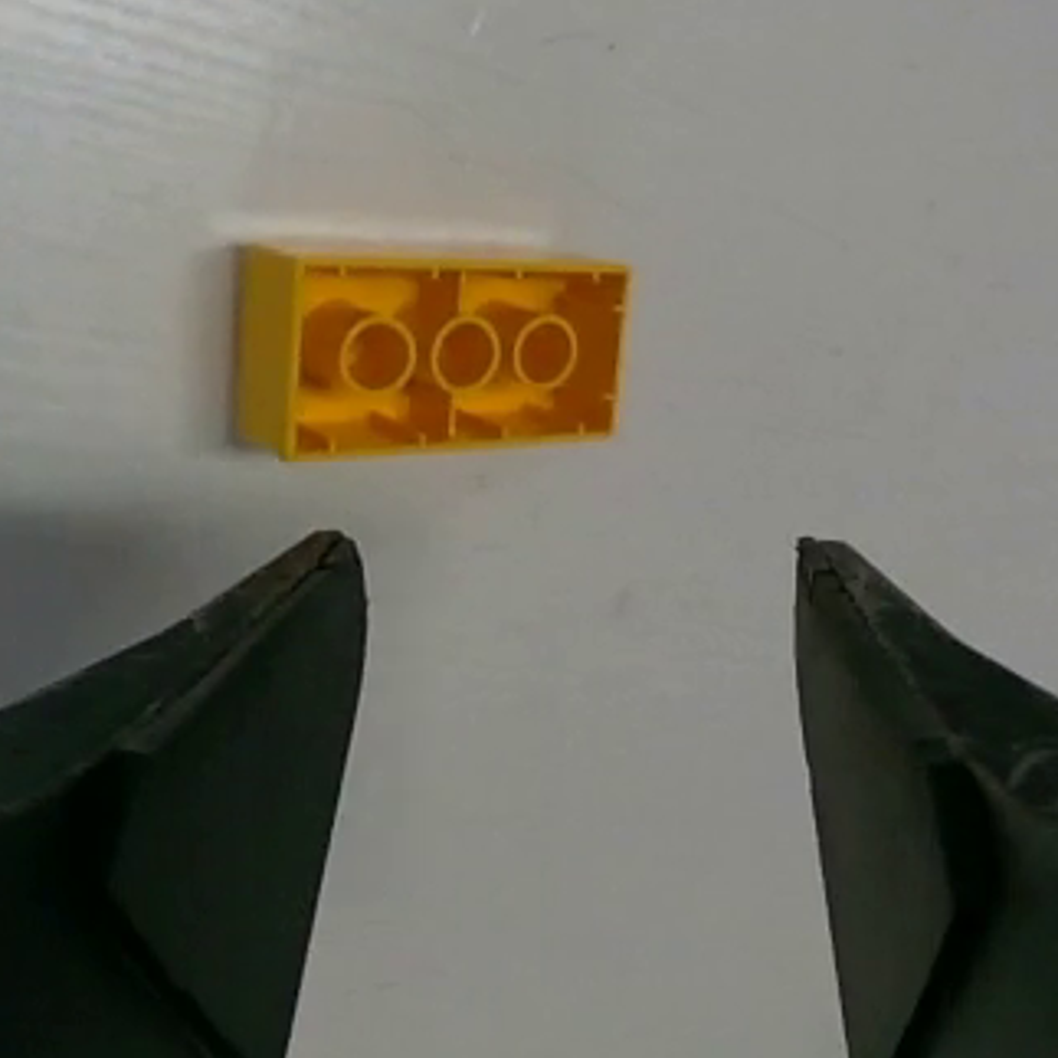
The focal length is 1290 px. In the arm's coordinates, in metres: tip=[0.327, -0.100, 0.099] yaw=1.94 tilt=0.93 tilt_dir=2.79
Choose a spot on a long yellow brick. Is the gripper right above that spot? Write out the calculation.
Long yellow brick: pixel (434, 352)
Where the gripper would land: (293, 450)
Error right in the image ≈ 0.023 m
Error up in the image ≈ 0.013 m
Image right, in the arm's axes = (cos(yaw), sin(yaw)) = (cos(1.94), sin(1.94)) = (-0.361, 0.933)
Image up, in the arm's axes = (-sin(yaw), cos(yaw)) = (-0.933, -0.361)
Move = error right × image right + error up × image up = 0.023 × (-0.361, 0.933) + 0.013 × (-0.933, -0.361) = (-0.020, 0.017) m
Target = tip + move = (0.327, -0.100) + (-0.020, 0.017) = (0.307, -0.083) m
Distance to move = √((-0.020)² + 0.017²) = 0.026 m
Lined up (within 0.02 m)? 0.026 ≥ 0.02, so no
